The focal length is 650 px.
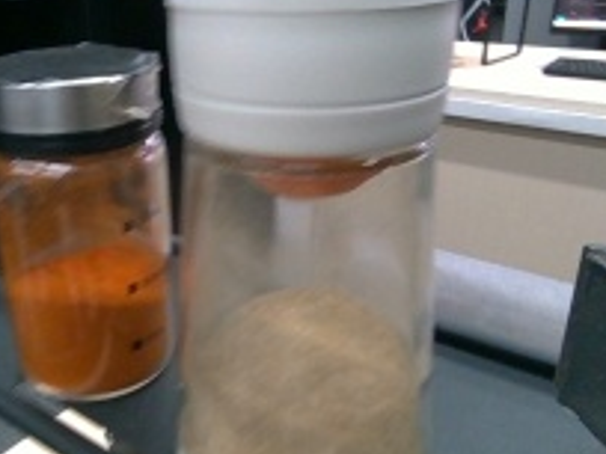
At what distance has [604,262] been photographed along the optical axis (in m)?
0.090

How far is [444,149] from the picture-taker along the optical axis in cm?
156.1

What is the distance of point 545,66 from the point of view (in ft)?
5.476

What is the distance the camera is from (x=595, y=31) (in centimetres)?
201.2

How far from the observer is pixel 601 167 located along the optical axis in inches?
56.94

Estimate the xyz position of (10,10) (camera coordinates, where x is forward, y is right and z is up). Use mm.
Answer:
(1318, -638, 478)

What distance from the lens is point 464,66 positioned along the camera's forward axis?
1721mm

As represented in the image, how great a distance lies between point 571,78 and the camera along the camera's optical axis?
1.622 m

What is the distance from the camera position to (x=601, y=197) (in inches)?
57.80

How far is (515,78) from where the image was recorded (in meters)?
1.609
